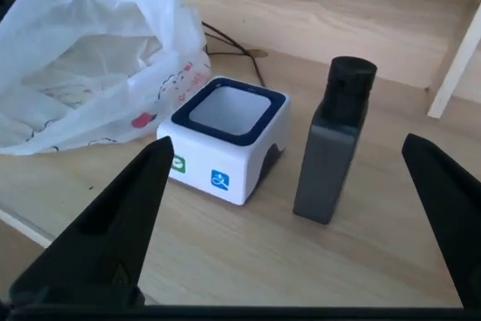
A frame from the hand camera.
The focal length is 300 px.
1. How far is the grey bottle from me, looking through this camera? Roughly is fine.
0.22 m
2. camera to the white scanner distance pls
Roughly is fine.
0.26 m
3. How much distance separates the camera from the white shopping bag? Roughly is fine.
0.47 m
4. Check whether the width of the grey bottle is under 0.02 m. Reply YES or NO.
NO
